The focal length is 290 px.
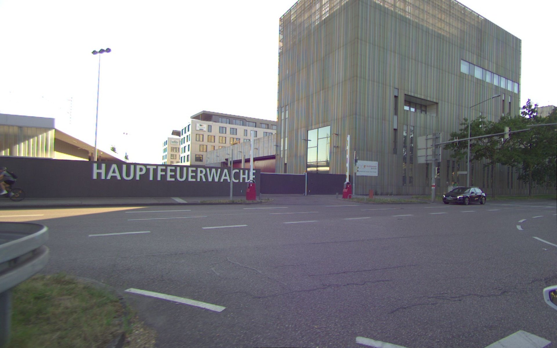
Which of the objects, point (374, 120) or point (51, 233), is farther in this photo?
point (374, 120)

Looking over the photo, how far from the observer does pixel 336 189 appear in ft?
102

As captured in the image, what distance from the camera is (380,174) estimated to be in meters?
33.8

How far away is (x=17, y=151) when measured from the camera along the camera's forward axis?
17.7 metres

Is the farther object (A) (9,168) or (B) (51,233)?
(A) (9,168)

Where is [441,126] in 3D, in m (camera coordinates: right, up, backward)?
(22.63, 6.72, -40.14)

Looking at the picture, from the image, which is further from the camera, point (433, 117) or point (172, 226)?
point (433, 117)

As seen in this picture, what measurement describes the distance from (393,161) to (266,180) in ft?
56.8

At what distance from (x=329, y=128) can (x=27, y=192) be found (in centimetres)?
2840

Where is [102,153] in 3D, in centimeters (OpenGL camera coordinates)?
(-2636, 320, -4221)

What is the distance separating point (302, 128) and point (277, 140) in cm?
713

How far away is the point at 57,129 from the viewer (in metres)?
19.7

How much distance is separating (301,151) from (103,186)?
84.2 ft

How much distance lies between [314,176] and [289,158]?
1371 centimetres

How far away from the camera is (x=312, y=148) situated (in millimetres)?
39932

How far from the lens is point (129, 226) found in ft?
28.9

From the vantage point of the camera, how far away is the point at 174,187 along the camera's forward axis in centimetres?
2204

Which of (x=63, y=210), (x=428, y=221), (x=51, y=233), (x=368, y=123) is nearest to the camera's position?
(x=51, y=233)

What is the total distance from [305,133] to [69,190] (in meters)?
27.8

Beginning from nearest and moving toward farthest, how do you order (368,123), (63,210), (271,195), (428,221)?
(428,221), (63,210), (271,195), (368,123)

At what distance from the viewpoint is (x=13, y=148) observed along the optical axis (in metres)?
17.4

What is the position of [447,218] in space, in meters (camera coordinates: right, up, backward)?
(6.98, -1.69, -11.92)

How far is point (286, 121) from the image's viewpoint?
43.7 metres
